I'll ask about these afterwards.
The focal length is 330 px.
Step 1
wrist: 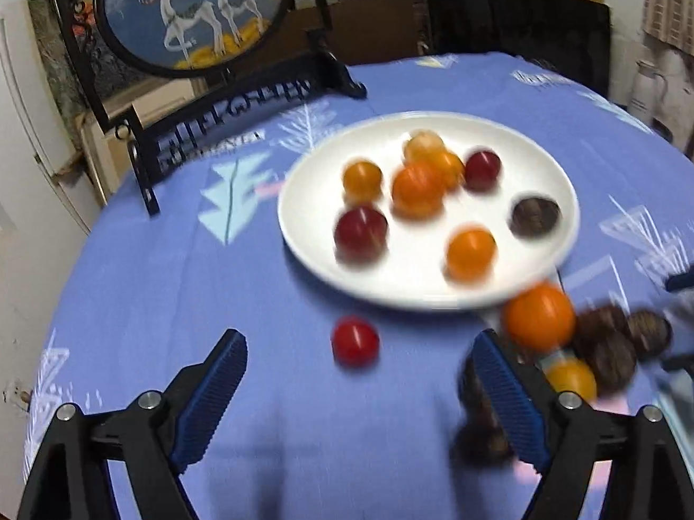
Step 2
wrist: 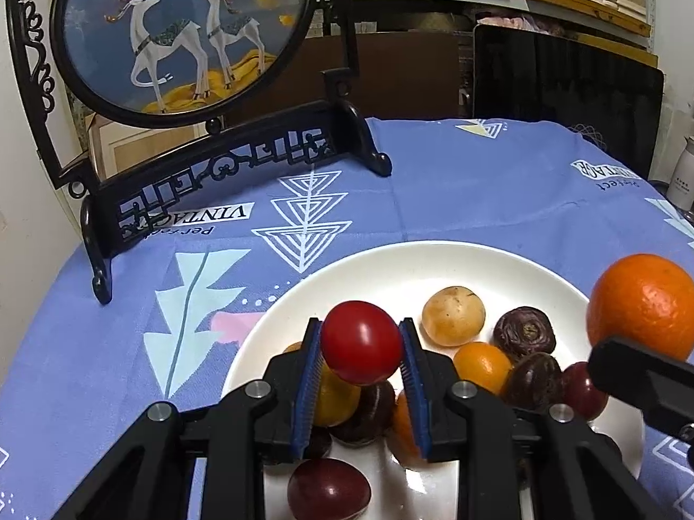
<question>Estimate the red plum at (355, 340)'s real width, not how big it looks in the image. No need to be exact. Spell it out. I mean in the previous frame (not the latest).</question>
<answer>three centimetres</answer>
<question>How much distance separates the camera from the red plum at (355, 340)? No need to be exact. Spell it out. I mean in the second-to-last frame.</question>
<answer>eighteen centimetres</answer>
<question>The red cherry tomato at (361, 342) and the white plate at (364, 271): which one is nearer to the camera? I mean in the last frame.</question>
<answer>the red cherry tomato</answer>
